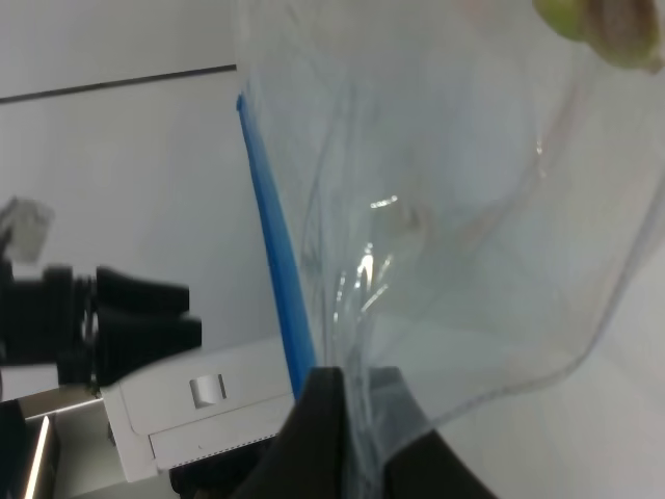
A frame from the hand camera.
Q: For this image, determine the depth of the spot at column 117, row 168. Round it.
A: 51 centimeters
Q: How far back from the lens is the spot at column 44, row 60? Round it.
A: 45 centimeters
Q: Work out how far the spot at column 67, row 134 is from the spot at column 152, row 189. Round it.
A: 8 centimeters
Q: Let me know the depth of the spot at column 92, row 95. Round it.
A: 48 centimeters
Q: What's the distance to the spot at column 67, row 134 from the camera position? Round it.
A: 48 centimeters
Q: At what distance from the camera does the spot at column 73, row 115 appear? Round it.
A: 48 centimeters
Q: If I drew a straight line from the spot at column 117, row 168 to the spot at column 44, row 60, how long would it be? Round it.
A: 9 centimeters
